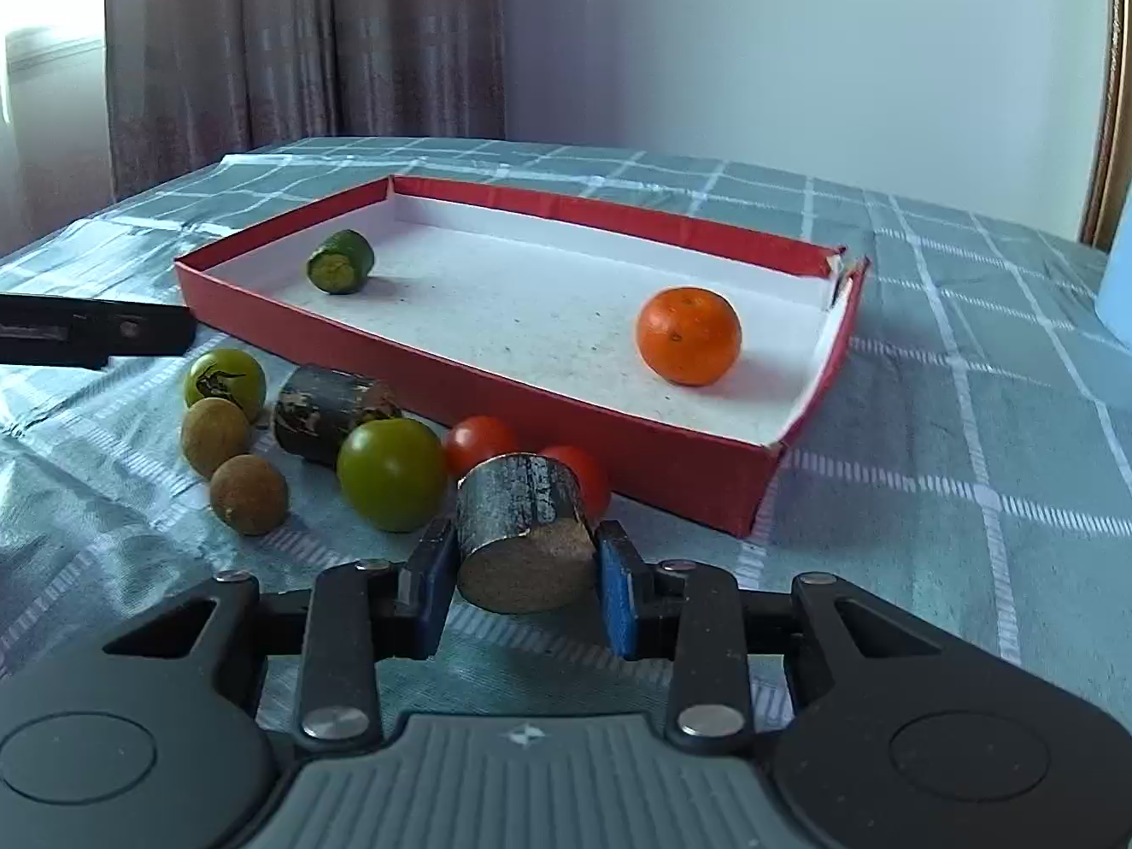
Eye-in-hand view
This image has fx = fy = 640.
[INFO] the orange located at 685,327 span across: 0.043 meters
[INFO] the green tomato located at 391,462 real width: 0.033 meters
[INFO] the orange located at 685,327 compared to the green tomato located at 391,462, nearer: the green tomato
